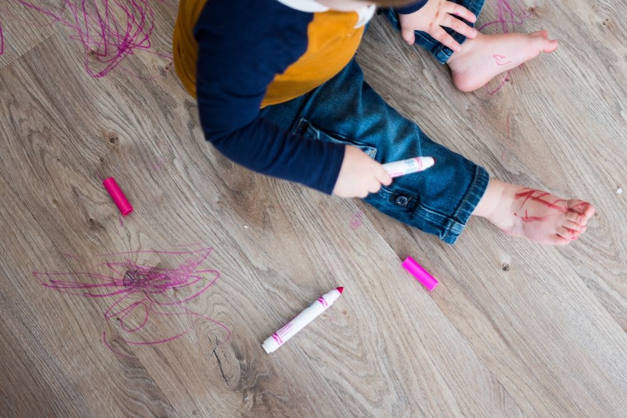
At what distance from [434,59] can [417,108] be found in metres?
0.09

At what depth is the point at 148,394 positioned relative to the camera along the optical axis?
781mm

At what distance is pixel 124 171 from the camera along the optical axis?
82 centimetres

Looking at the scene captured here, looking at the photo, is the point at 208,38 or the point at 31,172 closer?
the point at 208,38

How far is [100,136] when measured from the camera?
2.69ft

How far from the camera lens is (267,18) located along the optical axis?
1.74 ft

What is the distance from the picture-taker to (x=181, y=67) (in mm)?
719

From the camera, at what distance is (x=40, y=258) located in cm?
80

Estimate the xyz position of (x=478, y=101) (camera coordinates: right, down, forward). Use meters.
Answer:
(0.28, -0.18, 0.84)

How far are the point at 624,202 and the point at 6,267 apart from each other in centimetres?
102

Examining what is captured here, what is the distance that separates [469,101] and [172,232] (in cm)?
55

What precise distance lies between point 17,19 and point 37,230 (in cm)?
36

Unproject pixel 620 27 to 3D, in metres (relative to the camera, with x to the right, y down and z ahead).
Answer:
(0.53, -0.31, 0.85)

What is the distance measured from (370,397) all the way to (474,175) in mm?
389

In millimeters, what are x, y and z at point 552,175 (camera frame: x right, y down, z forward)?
(402, -57, 827)

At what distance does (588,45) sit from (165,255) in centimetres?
80

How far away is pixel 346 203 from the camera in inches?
32.4

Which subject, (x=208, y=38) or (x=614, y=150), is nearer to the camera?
(x=208, y=38)

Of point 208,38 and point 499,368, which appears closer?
point 208,38

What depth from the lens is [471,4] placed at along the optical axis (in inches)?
32.1

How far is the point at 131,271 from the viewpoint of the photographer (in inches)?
31.5
